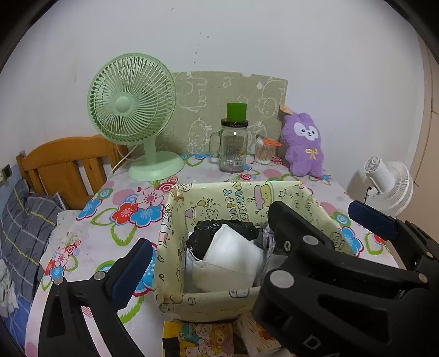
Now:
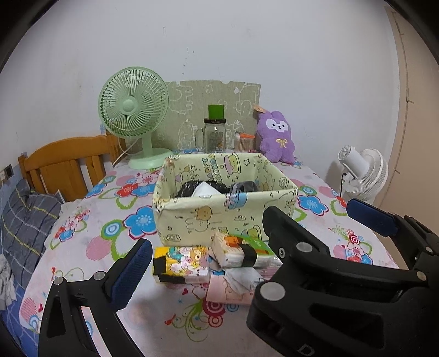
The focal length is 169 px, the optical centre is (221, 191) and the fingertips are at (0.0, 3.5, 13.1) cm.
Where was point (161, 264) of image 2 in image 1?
[173, 346]
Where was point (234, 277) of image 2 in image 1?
out of view
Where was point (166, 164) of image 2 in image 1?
[172, 199]
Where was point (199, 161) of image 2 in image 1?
[220, 193]
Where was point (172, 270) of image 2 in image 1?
[188, 356]
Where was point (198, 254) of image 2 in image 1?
[220, 337]
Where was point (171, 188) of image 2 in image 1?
[179, 232]
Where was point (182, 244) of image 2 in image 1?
[199, 320]
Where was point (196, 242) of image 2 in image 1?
[216, 317]
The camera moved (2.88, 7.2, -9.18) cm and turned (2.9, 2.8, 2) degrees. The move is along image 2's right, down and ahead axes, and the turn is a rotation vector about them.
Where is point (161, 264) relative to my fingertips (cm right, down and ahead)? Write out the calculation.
Match in image 1: (173, 346)
Lens distortion: too large to triangulate
Estimated depth ≈ 19.2 cm
Right of the camera ≈ -7.7 cm
Down from the camera ≈ 9.3 cm
Offset = (right, down, depth) − fingertips = (-7.7, 9.3, 19.2) − (0.0, 3.5, 13.1) = (-7.7, 5.8, 6.1) cm
Between the fingers? no
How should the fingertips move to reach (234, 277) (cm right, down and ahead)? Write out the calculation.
Match in image 1: out of view, so can't triangulate
Estimated depth ≈ 18.5 cm
Right of the camera ≈ 1.6 cm
Down from the camera ≈ 10.3 cm
Offset = (right, down, depth) − fingertips = (1.6, 10.3, 18.5) − (0.0, 3.5, 13.1) = (1.6, 6.8, 5.4) cm
Between the fingers? no
